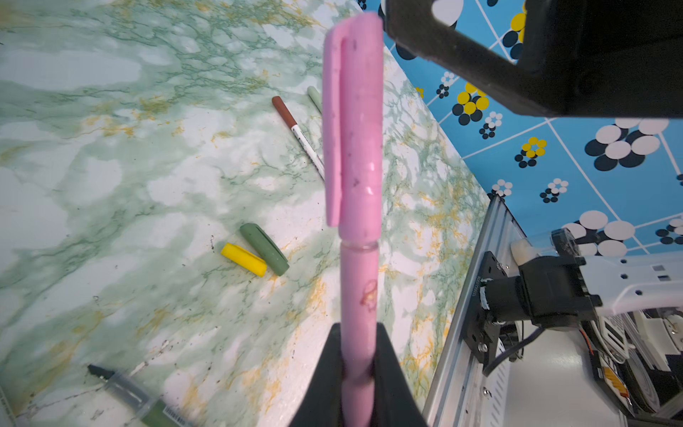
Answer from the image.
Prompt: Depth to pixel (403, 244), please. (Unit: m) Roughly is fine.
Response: 0.36 m

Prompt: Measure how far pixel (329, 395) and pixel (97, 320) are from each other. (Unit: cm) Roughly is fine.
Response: 19 cm

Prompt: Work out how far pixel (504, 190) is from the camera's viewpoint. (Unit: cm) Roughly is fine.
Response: 63 cm

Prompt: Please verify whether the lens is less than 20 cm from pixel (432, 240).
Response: no

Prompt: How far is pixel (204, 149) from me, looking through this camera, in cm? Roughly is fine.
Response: 24 cm

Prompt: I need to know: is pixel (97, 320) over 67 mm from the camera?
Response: yes

